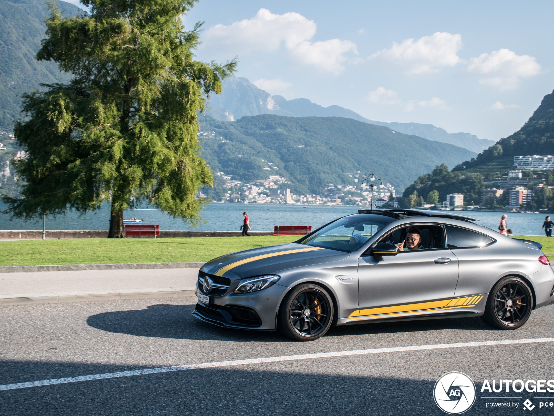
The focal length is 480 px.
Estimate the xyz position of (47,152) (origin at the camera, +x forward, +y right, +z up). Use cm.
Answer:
(2325, -1102, 267)

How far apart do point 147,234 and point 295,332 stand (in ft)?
76.0

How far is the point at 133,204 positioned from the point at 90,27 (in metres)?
8.81

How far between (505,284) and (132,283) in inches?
258

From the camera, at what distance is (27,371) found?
4388 millimetres

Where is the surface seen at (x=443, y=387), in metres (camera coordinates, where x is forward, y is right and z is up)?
(4.26, 1.47, -1.58)

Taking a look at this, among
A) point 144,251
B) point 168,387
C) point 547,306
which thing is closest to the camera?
point 168,387

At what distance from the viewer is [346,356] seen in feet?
16.8

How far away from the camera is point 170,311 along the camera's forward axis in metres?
7.40

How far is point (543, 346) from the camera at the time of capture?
5.76 m

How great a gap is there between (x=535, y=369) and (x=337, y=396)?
2277mm

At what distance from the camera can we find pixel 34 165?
75.6 feet

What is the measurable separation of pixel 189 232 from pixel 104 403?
81.0ft

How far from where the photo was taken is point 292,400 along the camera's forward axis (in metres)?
3.85

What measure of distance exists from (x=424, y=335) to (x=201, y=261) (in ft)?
25.4

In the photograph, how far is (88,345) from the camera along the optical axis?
535 cm

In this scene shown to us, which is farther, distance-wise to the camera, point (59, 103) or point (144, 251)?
point (59, 103)

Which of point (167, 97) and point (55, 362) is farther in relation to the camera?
point (167, 97)

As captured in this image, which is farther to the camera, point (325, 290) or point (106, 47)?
point (106, 47)

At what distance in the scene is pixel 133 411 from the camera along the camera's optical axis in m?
3.55

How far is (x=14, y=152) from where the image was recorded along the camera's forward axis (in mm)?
26855

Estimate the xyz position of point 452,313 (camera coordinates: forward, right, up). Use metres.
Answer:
(6.34, 2.32, -1.39)

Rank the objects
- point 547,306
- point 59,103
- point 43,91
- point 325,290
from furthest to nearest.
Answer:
point 43,91, point 59,103, point 547,306, point 325,290
